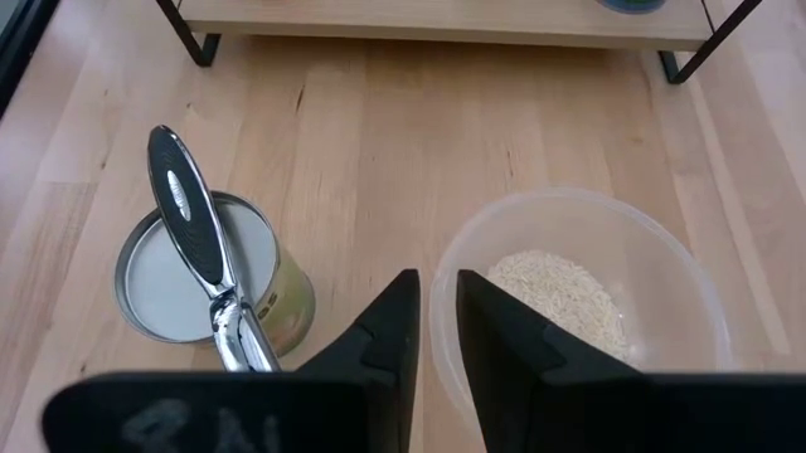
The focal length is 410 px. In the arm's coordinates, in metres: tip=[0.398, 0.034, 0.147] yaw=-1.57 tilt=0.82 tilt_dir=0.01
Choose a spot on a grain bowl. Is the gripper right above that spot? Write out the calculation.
Grain bowl: at (573, 296)
Where the gripper would land: (421, 368)
Error right in the image ≈ 0.095 m
Error up in the image ≈ 0.042 m
Image right, in the arm's axes = (cos(yaw), sin(yaw)) = (cos(-1.57), sin(-1.57)) = (0.001, -1.000)
Image up, in the arm's axes = (-sin(yaw), cos(yaw)) = (1.000, 0.001)
Move = error right · image right + error up · image up = 0.095 · (0.001, -1.000) + 0.042 · (1.000, 0.001) = (0.042, -0.095) m
Target = tip + move = (0.398, 0.034) + (0.042, -0.095) = (0.440, -0.061) m
Length of the move = √(0.042² + (-0.095)²) = 0.104 m
Lined up (within 0.02 m)? 0.104 ≥ 0.02, so no
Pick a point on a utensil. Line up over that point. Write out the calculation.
Utensil: at (189, 220)
Where the gripper would land: (421, 368)
Error right in the image ≈ -0.099 m
Error up in the image ≈ 0.042 m
Image right, in the arm's axes = (cos(yaw), sin(yaw)) = (cos(-1.57), sin(-1.57)) = (0.001, -1.000)
Image up, in the arm's axes = (-sin(yaw), cos(yaw)) = (1.000, 0.001)
Move = error right · image right + error up · image up = -0.099 · (0.001, -1.000) + 0.042 · (1.000, 0.001) = (0.042, 0.099) m
Target = tip + move = (0.398, 0.034) + (0.042, 0.099) = (0.440, 0.133) m
Length of the move = √(0.042² + 0.099²) = 0.108 m
Lined up before moving (within 0.02 m)? 0.108 ≥ 0.02, so no
